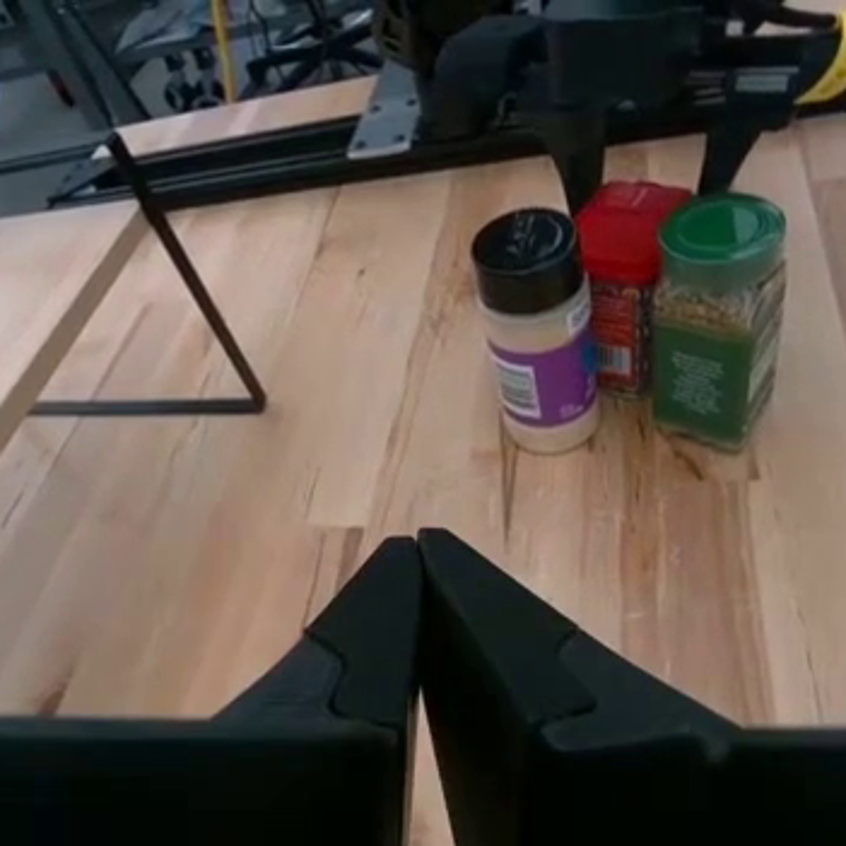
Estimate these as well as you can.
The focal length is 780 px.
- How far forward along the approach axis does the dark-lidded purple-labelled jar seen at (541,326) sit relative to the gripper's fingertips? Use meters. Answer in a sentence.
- Moving straight along its axis, the tool tip reaches the level of the dark-lidded purple-labelled jar seen at (541,326) after 0.230 meters.
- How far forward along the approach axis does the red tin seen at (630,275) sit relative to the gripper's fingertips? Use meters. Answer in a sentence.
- Moving straight along its axis, the tool tip reaches the level of the red tin seen at (630,275) after 0.251 meters.
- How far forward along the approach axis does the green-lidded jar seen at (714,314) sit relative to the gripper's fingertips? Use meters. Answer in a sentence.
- Moving straight along its axis, the tool tip reaches the level of the green-lidded jar seen at (714,314) after 0.204 meters.
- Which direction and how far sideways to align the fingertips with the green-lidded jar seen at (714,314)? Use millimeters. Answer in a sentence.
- Measured left/right from the fingertips, the green-lidded jar seen at (714,314) sits 131 millimeters to the right.
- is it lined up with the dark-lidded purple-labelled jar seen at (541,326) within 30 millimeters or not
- Nope.
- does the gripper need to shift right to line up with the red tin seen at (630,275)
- Yep.
